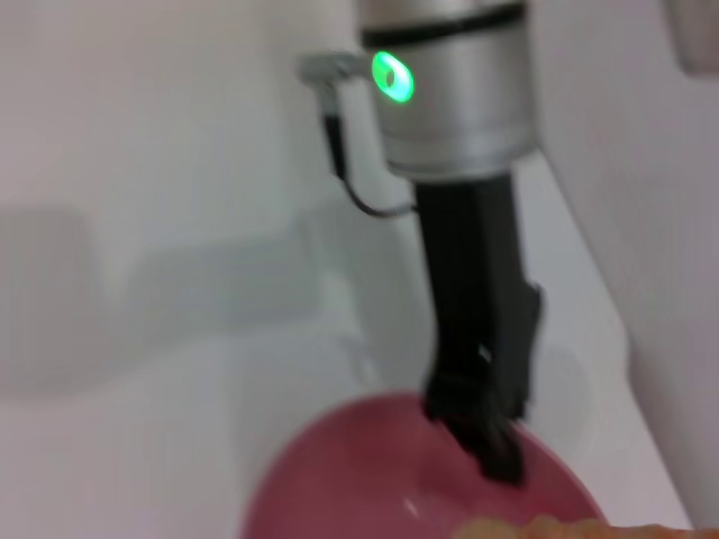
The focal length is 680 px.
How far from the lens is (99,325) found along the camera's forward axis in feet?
1.232

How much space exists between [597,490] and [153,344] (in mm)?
290

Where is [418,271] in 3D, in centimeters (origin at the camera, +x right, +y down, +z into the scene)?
(3.7, 0.0, 48.3)

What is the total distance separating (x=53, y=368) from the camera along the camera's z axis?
13.97 inches

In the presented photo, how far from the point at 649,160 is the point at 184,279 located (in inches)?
13.48

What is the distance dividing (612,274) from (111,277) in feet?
1.219

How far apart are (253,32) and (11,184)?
238 mm

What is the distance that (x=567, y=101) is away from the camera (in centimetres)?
57.9

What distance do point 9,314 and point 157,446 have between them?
105 millimetres

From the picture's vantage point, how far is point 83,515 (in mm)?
323

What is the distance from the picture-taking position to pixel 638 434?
47.8cm

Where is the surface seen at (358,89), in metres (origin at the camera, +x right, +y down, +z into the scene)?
(-0.007, -0.151, 0.566)

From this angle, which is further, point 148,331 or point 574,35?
point 574,35

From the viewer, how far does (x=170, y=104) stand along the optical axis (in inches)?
18.88

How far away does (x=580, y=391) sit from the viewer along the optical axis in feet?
1.571

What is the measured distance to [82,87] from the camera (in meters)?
0.459

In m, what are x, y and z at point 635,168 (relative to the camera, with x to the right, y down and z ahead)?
(0.202, -0.077, 0.517)

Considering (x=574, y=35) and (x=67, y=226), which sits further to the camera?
(x=574, y=35)

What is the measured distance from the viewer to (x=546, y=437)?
44.7 cm

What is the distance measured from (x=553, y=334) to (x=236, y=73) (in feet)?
1.010
